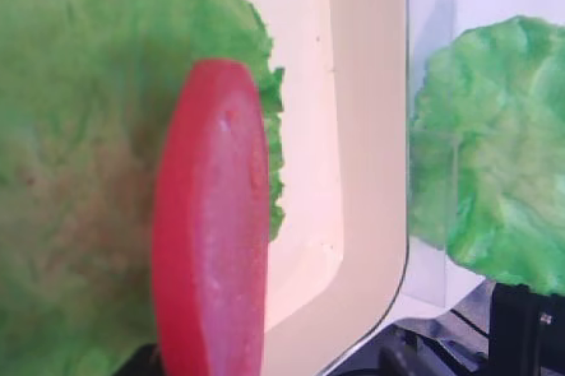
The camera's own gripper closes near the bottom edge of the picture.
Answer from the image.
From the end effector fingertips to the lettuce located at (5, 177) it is 6.6 centimeters.
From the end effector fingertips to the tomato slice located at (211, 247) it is 3.1 centimeters.
